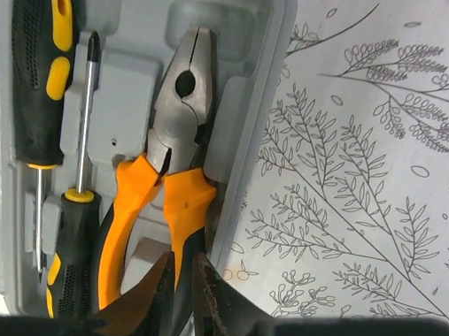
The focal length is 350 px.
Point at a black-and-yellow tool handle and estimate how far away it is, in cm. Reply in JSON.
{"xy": [44, 26], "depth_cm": 14.0}
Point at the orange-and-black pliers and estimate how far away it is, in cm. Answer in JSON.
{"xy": [182, 106], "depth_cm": 14.3}
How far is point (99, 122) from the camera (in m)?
0.16
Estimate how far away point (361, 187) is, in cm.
15.6
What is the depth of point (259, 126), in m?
0.14
